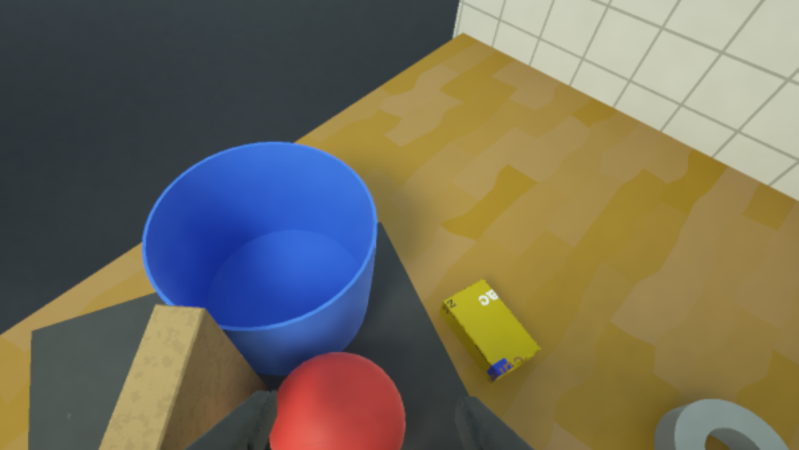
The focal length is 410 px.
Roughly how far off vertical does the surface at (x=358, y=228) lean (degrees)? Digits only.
3
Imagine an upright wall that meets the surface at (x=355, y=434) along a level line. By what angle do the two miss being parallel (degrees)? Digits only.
65
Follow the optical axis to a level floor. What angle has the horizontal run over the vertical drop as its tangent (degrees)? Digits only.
37
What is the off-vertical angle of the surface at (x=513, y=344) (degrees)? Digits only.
90
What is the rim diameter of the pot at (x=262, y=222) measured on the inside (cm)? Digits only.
11.8
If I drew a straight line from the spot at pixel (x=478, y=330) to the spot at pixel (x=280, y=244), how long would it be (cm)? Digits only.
15.5
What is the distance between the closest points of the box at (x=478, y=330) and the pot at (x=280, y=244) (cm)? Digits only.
4.9
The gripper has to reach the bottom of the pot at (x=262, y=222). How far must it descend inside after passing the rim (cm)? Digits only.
8.2
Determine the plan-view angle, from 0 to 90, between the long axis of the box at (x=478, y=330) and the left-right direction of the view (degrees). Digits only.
58
